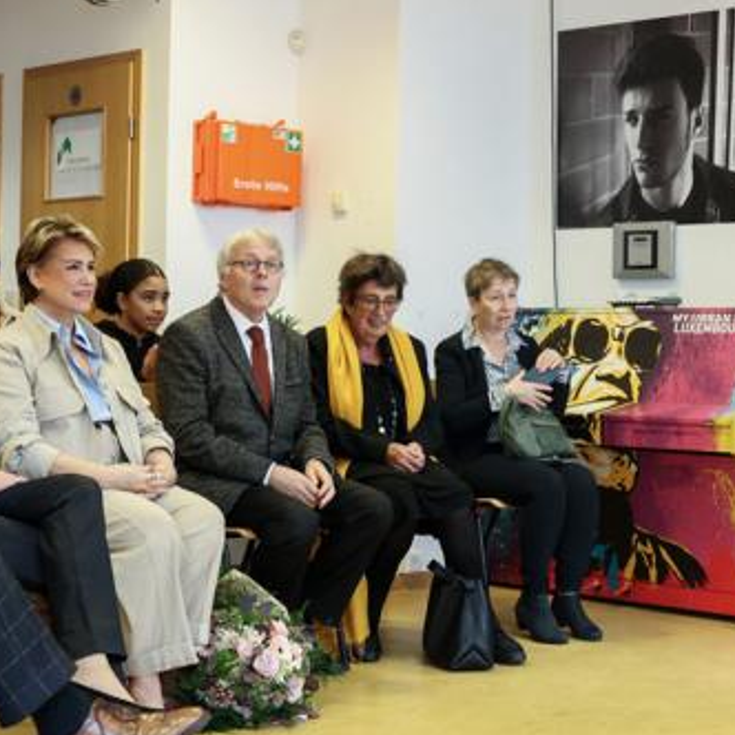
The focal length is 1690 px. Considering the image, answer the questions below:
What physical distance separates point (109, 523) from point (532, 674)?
1.62 metres

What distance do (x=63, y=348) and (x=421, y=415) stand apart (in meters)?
1.58

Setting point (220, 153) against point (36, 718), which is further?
point (220, 153)

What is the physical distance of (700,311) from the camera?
6.15 m

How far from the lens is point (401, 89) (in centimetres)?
664

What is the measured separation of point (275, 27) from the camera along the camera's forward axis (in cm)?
695

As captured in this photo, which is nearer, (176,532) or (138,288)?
(176,532)

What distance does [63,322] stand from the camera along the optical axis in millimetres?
4260

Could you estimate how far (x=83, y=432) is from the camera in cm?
422

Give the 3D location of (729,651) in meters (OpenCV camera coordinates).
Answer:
(1.17, 0.92, 5.42)

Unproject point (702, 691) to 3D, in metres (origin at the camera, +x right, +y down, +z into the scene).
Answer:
(0.96, 0.93, 4.79)

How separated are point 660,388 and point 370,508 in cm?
166

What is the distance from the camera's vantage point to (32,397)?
4.12 m

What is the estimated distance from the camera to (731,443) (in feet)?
19.2

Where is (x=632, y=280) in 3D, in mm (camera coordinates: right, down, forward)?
(1069, -353, 6774)

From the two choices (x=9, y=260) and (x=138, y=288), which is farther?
(x=9, y=260)

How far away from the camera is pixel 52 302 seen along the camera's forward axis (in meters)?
4.23

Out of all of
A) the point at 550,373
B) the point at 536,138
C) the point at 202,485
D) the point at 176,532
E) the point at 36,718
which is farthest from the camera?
the point at 536,138

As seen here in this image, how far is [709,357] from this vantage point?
6.08m

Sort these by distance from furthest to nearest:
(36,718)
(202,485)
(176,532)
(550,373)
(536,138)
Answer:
(536,138)
(550,373)
(202,485)
(176,532)
(36,718)

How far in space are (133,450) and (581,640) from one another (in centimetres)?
194

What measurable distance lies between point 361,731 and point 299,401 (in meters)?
1.17

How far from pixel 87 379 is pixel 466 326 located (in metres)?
1.86
